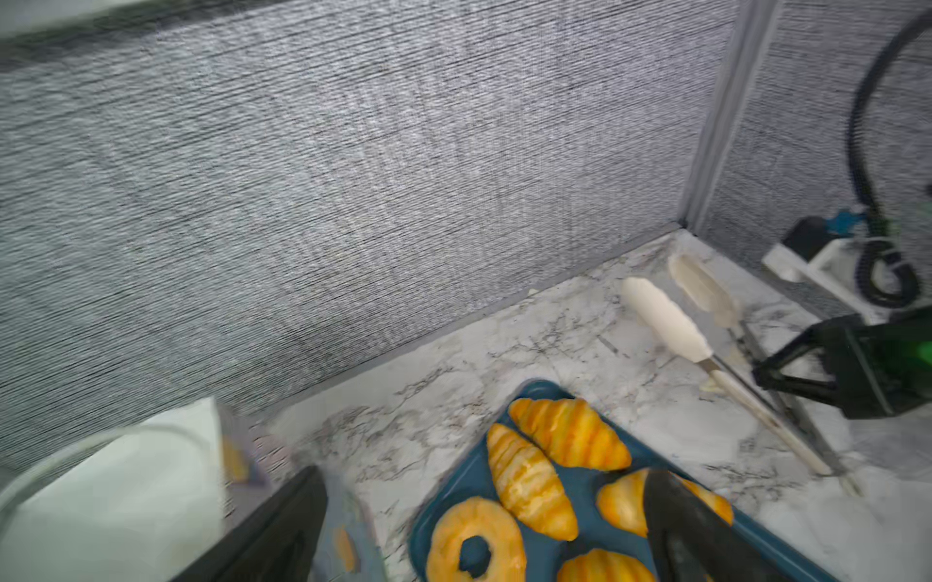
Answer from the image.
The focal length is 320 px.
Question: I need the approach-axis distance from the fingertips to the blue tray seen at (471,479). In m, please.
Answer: 0.208 meters.

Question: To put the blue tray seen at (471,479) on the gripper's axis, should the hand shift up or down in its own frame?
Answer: Down.

